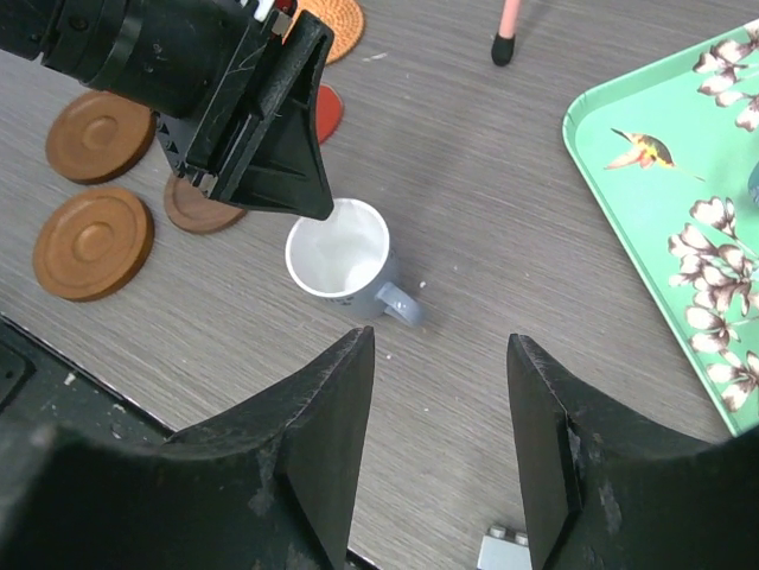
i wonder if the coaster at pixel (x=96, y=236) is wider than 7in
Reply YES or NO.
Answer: NO
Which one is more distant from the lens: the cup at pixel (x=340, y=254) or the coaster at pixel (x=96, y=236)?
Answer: The coaster
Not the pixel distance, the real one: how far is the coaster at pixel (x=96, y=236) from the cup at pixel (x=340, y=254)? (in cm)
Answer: Approx. 25.8cm
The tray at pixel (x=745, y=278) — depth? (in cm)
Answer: Approx. 36.9cm
